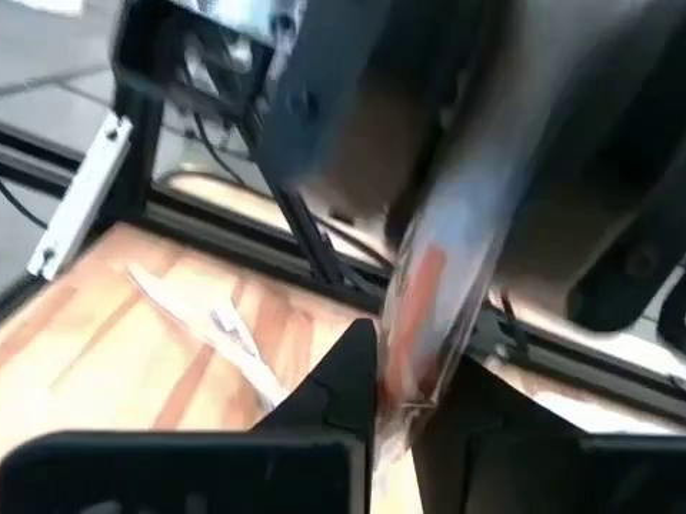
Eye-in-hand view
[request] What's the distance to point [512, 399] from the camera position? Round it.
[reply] 7 cm.
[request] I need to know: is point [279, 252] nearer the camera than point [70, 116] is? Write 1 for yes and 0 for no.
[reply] 1
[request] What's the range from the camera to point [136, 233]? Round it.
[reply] 46 cm.
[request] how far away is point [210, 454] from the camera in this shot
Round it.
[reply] 3 cm.
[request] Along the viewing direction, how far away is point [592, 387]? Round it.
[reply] 52 cm.
